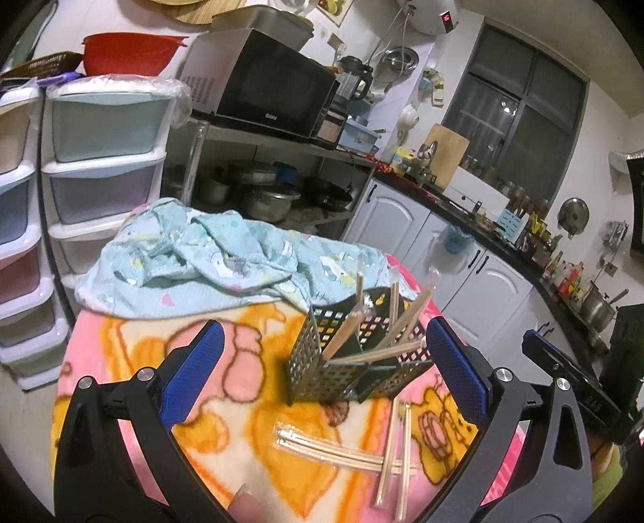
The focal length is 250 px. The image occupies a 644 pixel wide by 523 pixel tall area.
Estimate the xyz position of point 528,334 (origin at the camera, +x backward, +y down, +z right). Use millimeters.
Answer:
(-187, 83, 221)

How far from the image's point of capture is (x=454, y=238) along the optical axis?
3.973 ft

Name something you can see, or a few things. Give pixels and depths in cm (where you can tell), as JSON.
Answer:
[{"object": "dark window", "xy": [519, 101]}, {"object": "crumpled light blue printed cloth", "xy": [209, 257], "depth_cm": 40.5}, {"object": "red bowl", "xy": [128, 52]}]

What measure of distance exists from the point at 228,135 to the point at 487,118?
2.106m

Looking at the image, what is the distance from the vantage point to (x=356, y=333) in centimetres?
29.2

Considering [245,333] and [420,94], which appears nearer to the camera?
[245,333]

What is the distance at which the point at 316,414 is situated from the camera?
0.906 ft

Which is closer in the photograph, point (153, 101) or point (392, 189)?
point (153, 101)

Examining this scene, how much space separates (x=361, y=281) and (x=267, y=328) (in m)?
0.187

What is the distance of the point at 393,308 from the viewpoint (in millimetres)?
300

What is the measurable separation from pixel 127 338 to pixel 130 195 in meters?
0.418

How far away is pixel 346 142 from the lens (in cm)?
115.4

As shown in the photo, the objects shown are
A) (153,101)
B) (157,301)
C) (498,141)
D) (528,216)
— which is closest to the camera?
(157,301)

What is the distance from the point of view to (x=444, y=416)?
0.331m

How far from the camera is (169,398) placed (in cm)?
5.8

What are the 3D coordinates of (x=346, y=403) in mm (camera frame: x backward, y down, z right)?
(-307, 209, 35)

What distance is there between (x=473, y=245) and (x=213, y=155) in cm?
142.2

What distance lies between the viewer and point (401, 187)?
139.6 cm
